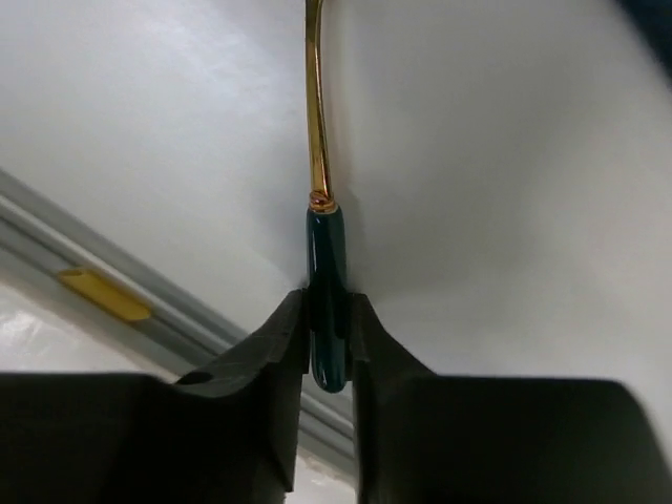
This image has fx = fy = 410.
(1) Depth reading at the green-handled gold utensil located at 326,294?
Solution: 0.137 metres
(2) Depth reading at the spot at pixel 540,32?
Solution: 0.094 metres
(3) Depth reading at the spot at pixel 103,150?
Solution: 0.131 metres
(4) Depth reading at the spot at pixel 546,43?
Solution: 0.095 metres
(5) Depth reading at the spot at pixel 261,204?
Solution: 0.133 metres
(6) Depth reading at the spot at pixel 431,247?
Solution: 0.132 metres
